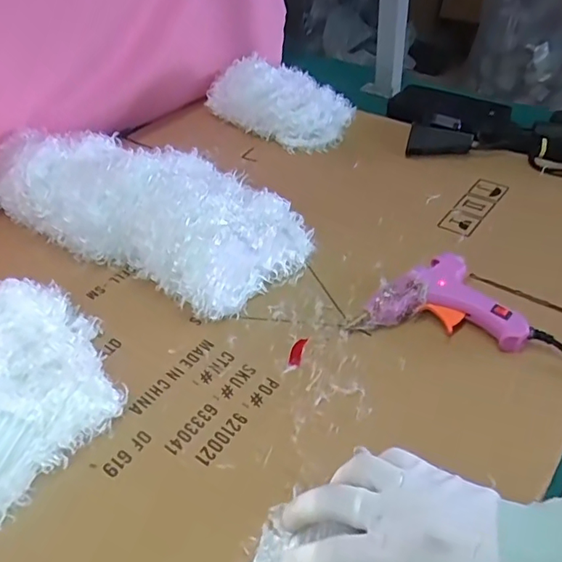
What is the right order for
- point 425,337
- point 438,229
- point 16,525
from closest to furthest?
point 16,525
point 425,337
point 438,229

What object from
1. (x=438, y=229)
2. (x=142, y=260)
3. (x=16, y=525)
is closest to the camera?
(x=16, y=525)

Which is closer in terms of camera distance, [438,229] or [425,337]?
[425,337]

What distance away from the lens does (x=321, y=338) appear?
1.513 ft

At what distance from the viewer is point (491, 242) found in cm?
56.0

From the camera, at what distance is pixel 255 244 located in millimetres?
499

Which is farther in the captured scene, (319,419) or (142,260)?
(142,260)

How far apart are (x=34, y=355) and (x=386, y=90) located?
63.7 cm

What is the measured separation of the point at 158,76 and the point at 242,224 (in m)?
0.431

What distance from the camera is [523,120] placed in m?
0.720

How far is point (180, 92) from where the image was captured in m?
0.814

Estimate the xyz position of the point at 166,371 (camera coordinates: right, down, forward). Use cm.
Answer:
(-9.6, 7.6, 44.5)

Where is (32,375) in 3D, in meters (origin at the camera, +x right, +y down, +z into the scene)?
(-0.192, 0.073, 0.409)

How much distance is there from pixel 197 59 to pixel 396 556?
70.5cm

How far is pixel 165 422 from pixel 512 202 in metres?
0.441

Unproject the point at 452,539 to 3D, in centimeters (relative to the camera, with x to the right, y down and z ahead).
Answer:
(9.3, 13.9, 28.5)

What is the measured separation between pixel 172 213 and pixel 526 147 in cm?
45.9

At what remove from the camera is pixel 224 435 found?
0.399 metres

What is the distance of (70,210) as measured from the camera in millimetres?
537

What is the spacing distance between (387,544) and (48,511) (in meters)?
0.233

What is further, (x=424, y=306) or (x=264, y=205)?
(x=264, y=205)

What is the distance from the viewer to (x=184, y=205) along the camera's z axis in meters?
0.493

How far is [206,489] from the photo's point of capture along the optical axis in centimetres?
37.1
